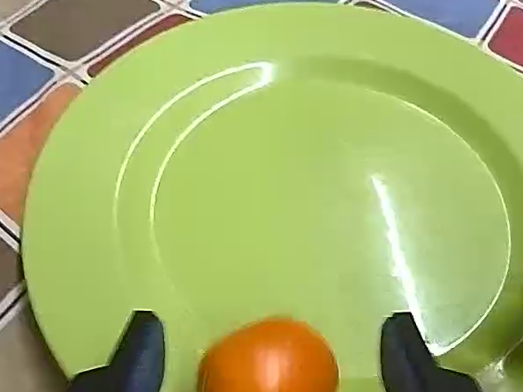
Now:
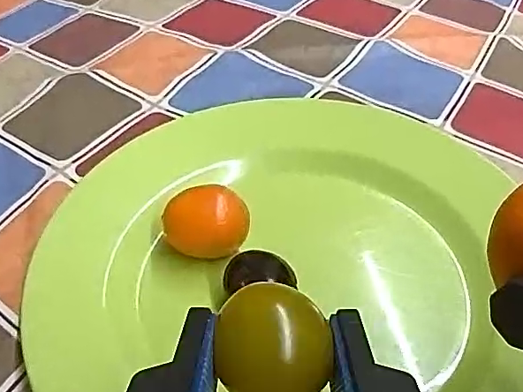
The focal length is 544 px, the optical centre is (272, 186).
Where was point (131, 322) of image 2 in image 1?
[143, 237]
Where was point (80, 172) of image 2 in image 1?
[92, 73]
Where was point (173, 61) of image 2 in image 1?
out of view
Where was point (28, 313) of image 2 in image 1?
[30, 225]
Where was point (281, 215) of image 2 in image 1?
[311, 125]
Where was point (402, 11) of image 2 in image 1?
out of view
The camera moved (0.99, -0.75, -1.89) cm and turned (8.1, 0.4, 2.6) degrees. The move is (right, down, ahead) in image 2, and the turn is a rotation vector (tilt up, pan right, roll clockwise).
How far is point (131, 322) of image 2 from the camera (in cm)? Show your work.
Same point in image 1: (143, 237)
Lens distortion: too large to triangulate
Depth ≈ 19.9 cm
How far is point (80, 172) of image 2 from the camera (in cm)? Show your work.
Same point in image 1: (92, 73)
Lens distortion: too large to triangulate
Depth ≈ 27.4 cm
